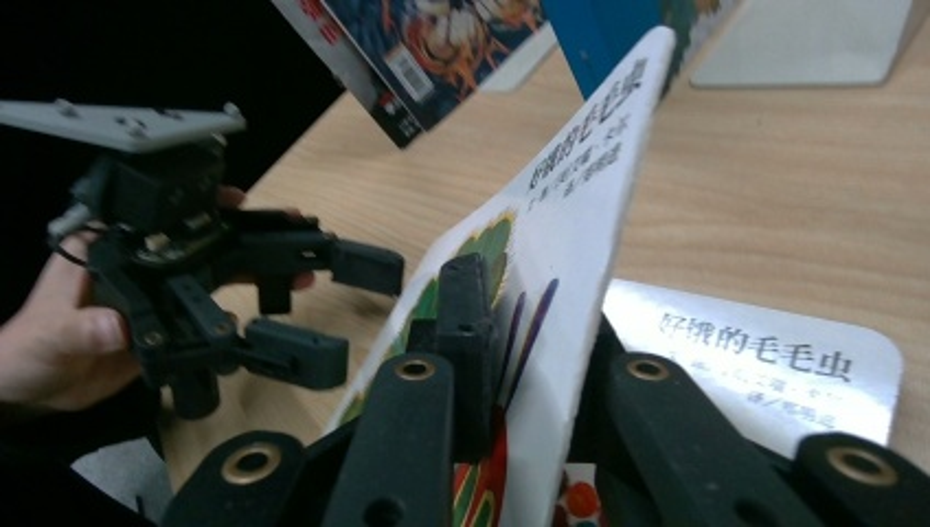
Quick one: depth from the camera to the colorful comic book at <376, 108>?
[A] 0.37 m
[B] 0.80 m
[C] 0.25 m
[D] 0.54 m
A
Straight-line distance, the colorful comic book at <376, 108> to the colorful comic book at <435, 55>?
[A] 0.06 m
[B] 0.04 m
A
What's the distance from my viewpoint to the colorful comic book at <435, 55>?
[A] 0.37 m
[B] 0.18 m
A
